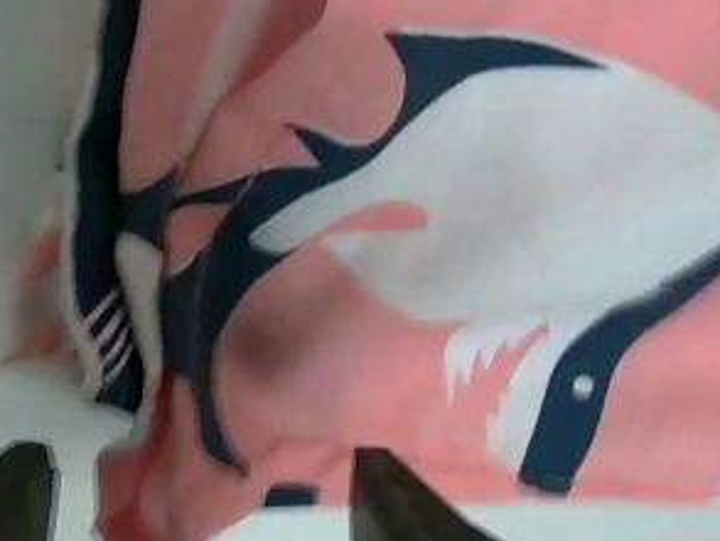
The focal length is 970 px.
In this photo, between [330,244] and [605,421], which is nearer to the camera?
[330,244]

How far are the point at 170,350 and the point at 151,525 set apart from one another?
4.7 cm

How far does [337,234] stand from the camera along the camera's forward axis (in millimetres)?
162

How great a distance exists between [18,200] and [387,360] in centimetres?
7.9

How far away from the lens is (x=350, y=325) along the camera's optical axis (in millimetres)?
179

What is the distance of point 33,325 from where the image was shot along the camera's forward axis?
0.160 m

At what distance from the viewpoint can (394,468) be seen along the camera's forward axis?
130mm

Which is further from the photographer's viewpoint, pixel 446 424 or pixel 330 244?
pixel 446 424

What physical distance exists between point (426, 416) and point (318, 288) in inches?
1.97

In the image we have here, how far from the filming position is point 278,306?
171 mm

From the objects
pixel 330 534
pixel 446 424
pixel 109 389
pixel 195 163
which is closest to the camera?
pixel 195 163

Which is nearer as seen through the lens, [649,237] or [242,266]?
[242,266]

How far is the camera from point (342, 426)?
200mm

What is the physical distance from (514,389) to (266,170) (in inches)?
3.40

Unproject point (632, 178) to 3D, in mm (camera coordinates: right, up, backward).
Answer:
(45, 15, -169)

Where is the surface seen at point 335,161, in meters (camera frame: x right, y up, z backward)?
(-0.004, 0.016, -0.150)

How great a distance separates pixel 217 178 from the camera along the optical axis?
147 millimetres

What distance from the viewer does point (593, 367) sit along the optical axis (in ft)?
0.690

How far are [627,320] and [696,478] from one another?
2.85 inches

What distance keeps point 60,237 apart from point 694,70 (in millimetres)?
100

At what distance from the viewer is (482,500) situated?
0.781ft

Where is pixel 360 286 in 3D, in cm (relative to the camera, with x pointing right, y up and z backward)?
(0.0, -0.3, -17.2)

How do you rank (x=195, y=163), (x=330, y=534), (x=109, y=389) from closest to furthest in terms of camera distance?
1. (x=195, y=163)
2. (x=109, y=389)
3. (x=330, y=534)
